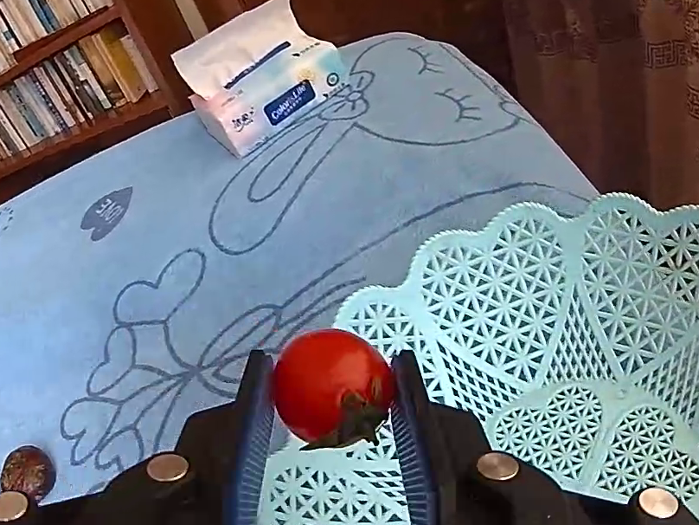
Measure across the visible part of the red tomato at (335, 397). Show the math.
True size ~ 2.7 cm
Edge pixels: (319, 330), (347, 445)
Size in pixels = sqrt((347 - 319)**2 + (445 - 330)**2) = 118 px
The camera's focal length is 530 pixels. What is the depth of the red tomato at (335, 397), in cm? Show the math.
Depth = focal length * true size / size in pixels = 530 * 2.7 / 118 = 12.1 cm
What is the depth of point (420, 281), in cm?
21.8
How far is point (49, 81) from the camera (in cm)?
130.1
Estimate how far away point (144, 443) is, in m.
0.263
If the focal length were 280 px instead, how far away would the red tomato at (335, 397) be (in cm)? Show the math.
Depth = focal length * true size / size in pixels = 280 * 2.7 / 118 = 6.4 cm
